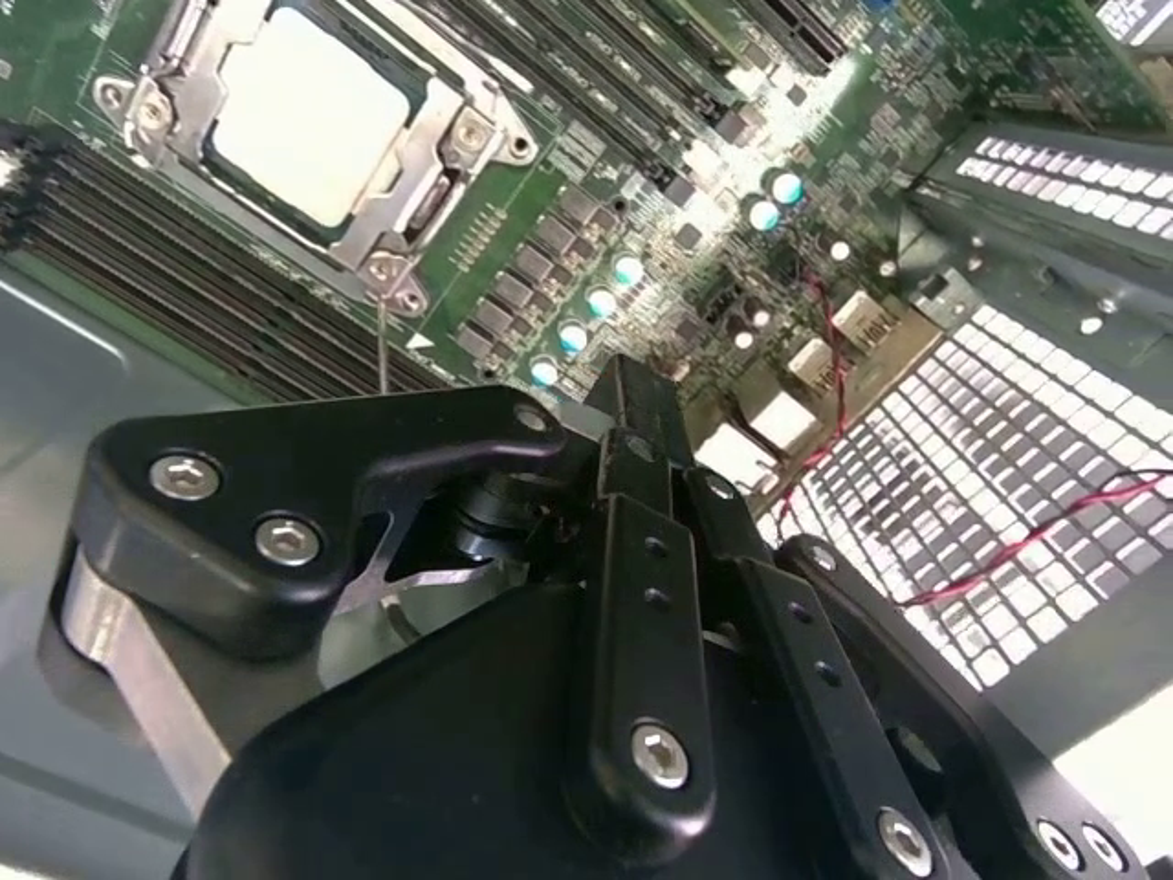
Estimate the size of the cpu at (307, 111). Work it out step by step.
True span ≈ 4.3 cm
Endpoints: (257, 182), (351, 50)
Span in the image = sqrt((351 - 257)^2 + (182 - 50)^2) = 162 px
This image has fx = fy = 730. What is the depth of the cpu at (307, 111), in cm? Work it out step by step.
Depth = focal length * true span / span in the image = 730 * 4.3 / 162 = 19.4 cm
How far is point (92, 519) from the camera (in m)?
0.068
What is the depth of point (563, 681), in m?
0.075
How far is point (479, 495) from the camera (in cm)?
10.6
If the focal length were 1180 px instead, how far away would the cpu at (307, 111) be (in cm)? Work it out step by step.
Depth = focal length * true span / span in the image = 1180 * 4.3 / 162 = 31.3 cm
